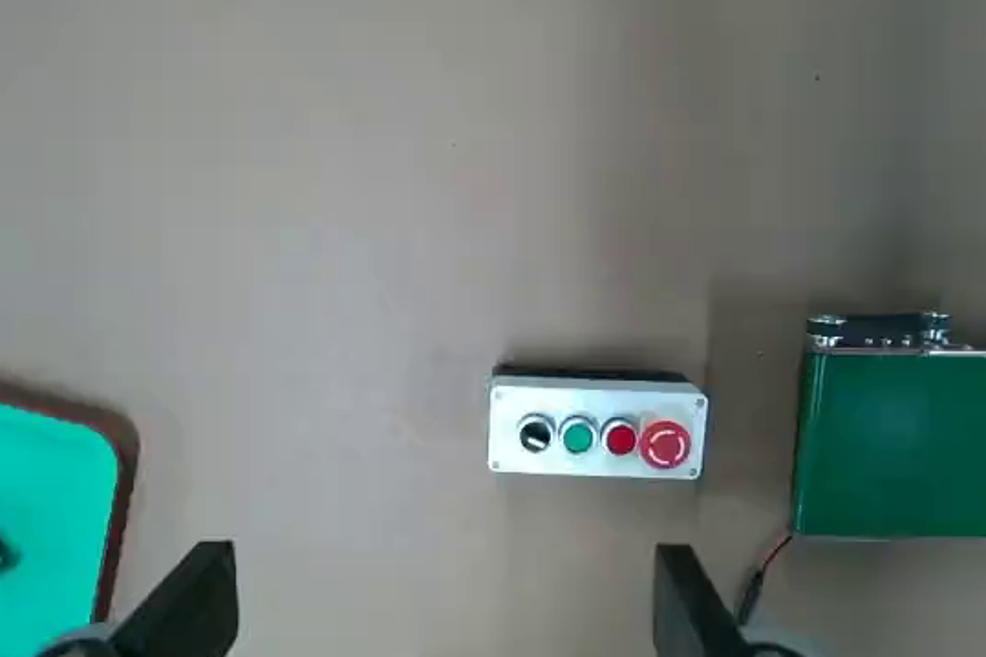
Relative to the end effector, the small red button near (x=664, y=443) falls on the right.
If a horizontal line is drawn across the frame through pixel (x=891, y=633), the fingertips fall above it.
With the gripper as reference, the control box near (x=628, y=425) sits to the right.
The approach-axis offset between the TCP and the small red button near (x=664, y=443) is 15.0 inches.
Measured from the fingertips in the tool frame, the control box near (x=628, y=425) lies 4.4 inches to the right, 3.0 inches down and 15.4 inches forward.
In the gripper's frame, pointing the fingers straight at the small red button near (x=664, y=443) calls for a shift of 5.4 inches to the right and 3.5 inches down.
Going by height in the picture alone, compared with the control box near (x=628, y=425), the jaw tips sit lower.
